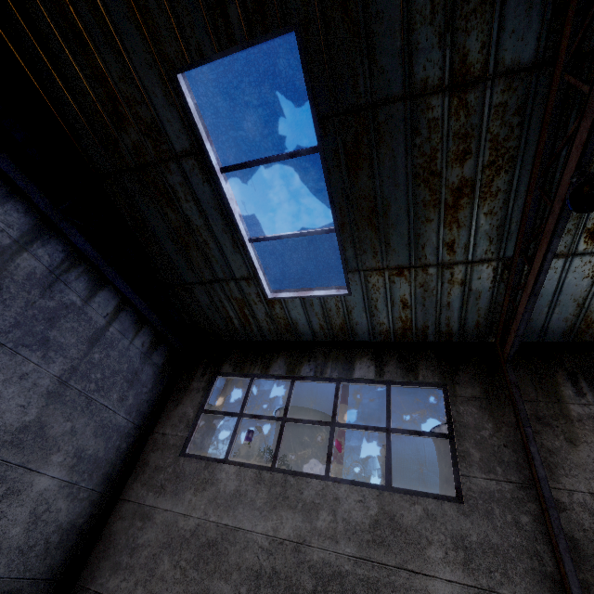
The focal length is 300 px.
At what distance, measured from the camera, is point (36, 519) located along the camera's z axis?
5070 millimetres

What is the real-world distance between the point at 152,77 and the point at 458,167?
15.6 feet

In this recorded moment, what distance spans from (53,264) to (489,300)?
27.0 ft

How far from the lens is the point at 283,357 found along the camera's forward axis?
25.0 ft

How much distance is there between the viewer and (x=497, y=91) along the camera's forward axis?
370 cm

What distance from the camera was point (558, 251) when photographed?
4816 millimetres

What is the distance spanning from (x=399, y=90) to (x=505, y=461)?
591 centimetres

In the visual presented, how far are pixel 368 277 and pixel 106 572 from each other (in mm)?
7351

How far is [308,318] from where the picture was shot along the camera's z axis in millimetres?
7219

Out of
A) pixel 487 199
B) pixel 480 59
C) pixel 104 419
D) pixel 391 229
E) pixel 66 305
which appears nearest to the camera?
pixel 480 59

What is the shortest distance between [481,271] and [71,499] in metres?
8.70

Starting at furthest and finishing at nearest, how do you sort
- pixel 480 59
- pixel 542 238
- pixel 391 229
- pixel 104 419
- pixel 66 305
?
pixel 104 419
pixel 66 305
pixel 391 229
pixel 542 238
pixel 480 59

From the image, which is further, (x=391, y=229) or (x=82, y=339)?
(x=82, y=339)

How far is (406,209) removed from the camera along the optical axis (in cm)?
493

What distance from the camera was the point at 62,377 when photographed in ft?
18.2

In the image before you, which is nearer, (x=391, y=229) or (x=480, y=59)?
(x=480, y=59)

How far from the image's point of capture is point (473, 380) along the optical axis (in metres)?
5.91

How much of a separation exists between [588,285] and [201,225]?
281 inches

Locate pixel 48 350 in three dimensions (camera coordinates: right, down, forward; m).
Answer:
(-4.48, 0.96, 5.36)

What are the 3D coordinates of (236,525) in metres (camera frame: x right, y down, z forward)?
(-1.10, 4.12, 5.35)

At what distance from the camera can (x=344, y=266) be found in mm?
5922

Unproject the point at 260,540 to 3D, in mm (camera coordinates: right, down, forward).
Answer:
(-629, 4182, 5098)
